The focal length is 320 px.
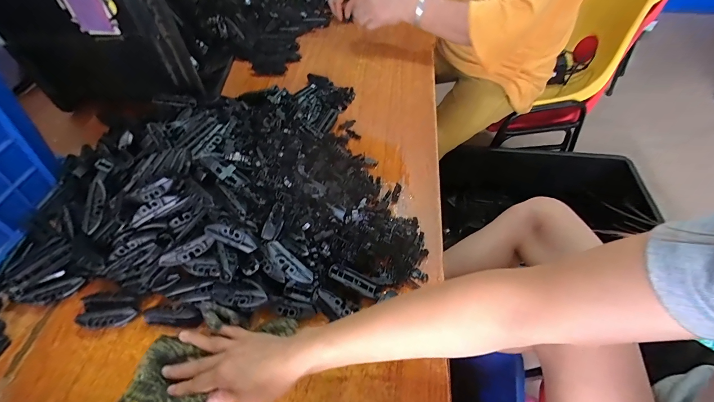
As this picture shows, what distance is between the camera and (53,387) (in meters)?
0.365

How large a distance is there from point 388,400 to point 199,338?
22.6cm

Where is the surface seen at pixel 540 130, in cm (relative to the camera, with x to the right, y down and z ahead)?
(60.6, -23.3, 107.4)

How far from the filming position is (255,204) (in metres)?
0.427

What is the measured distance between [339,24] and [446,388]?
885mm

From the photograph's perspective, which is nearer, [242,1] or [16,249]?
[16,249]

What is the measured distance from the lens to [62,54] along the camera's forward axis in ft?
1.891

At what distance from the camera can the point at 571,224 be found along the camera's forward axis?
51.6 centimetres

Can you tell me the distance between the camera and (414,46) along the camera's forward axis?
795mm

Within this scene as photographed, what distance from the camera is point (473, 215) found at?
0.982 metres

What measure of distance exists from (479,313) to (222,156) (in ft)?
1.229

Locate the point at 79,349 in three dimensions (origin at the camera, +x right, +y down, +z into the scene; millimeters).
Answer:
(-336, 181, 388)

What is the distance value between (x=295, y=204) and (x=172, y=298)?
0.197m

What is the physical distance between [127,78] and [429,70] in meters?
0.612

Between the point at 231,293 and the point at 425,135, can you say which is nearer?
the point at 231,293

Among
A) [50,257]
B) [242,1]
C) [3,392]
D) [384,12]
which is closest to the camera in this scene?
[3,392]

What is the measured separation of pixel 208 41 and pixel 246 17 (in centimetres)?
13.1

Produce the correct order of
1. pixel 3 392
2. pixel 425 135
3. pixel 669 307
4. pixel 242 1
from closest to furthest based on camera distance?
pixel 669 307 < pixel 3 392 < pixel 425 135 < pixel 242 1

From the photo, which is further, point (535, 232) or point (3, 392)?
point (535, 232)

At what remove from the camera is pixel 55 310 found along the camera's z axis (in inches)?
16.45

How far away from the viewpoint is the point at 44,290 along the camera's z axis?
1.360 ft

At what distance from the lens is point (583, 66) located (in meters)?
1.039

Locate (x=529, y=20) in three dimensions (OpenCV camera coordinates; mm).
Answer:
(384, -402, 725)
